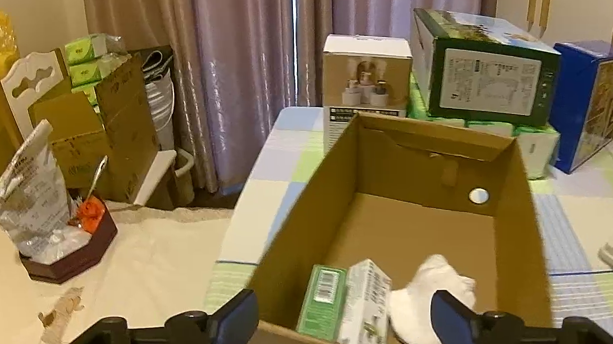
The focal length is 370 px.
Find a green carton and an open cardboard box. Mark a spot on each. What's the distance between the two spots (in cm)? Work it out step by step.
Green carton: at (324, 296), depth ≈ 32.6 cm
Open cardboard box: at (527, 208), depth ≈ 34.1 cm
Difference in the image plane ≈ 21.4 cm
Depth difference = 34.1 − 32.6 = 1.5 cm
Straight-line distance = √(difference in the image plane² + depth difference²) = √(21.4² + 1.5²) = 21.5 cm
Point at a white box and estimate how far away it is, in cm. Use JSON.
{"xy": [369, 76], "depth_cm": 53.7}
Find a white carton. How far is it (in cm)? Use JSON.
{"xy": [369, 306], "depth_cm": 34.2}
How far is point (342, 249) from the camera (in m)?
0.454
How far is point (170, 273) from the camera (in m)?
0.764
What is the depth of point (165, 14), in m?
1.295
